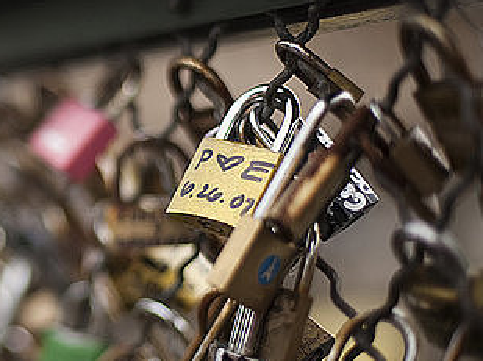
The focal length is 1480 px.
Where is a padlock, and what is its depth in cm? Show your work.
Location: (286, 218)
Edges: (235, 299), (349, 96)
Size in pixels = √((349 − 235)² + (299 − 96)²) = 233 px
Real size ≈ 7.5 cm
Depth = focal length × real size / size in pixels = 1480 × 7.5 / 233 = 47.6 cm
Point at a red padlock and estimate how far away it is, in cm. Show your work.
Location: (85, 127)
Edges: (49, 163), (139, 72)
Size in pixels = √((139 − 49)² + (163 − 72)²) = 128 px
Real size ≈ 5.6 cm
Depth = focal length × real size / size in pixels = 1480 × 5.6 / 128 = 64.8 cm
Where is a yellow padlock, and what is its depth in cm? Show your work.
Location: (232, 169)
Edges: (191, 225), (288, 89)
Size in pixels = √((288 − 191)² + (225 − 89)²) = 167 px
Real size ≈ 5.7 cm
Depth = focal length × real size / size in pixels = 1480 × 5.7 / 167 = 50.5 cm
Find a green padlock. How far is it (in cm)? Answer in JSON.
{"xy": [71, 346], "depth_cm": 63.6}
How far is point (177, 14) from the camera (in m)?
0.601
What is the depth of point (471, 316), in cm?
45.2
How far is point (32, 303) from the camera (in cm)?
75.1
